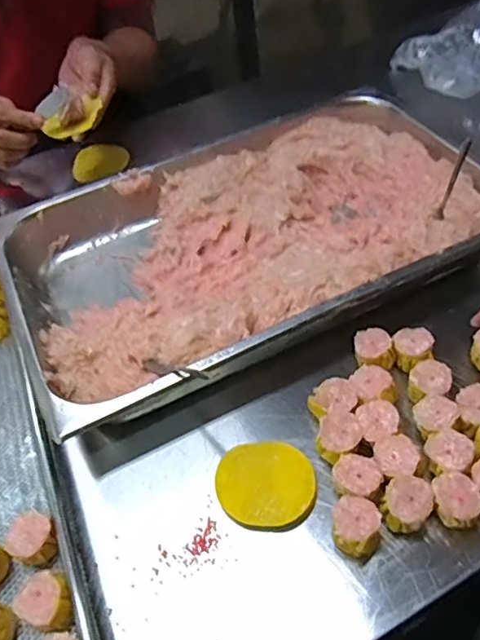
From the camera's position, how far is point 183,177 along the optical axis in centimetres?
70.0

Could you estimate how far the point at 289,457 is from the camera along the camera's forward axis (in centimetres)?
47.9

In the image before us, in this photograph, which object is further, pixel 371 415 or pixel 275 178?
pixel 275 178

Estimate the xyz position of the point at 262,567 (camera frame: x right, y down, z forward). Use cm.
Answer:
(1.8, 19.5, 43.5)

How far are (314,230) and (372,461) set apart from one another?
297 mm

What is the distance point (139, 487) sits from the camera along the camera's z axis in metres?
0.49

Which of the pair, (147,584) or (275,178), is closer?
(147,584)

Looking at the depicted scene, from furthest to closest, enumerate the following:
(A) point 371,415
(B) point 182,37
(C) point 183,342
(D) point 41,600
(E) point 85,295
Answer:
(B) point 182,37
(E) point 85,295
(C) point 183,342
(A) point 371,415
(D) point 41,600

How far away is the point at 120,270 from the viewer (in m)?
0.68

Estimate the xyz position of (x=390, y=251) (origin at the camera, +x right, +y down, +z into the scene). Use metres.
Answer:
(0.154, -0.070, 0.566)

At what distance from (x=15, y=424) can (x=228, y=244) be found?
29.3 centimetres

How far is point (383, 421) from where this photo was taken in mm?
467

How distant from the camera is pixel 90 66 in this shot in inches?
28.22

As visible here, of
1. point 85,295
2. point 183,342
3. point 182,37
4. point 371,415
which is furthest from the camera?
point 182,37

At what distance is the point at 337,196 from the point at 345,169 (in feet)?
0.12

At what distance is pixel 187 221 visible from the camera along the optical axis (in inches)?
25.94

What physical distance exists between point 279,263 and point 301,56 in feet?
4.66

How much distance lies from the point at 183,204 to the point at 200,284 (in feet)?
0.37

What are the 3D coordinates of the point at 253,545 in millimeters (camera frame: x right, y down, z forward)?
(11, 182, 445)

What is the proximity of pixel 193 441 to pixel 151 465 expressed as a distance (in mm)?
43

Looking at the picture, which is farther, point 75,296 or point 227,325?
point 75,296

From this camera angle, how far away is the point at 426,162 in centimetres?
66.9

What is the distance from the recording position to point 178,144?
1.02m
